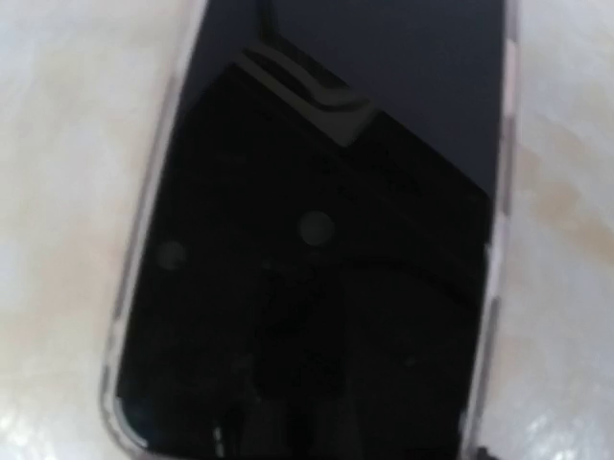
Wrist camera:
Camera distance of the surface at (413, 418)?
3.7 inches

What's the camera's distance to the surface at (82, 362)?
3.9 inches

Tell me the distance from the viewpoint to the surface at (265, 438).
3.7 inches

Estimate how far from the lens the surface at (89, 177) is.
4.2 inches

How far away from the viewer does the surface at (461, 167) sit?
4.1 inches

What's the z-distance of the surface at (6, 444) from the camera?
3.7 inches

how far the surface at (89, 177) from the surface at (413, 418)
3.5 inches

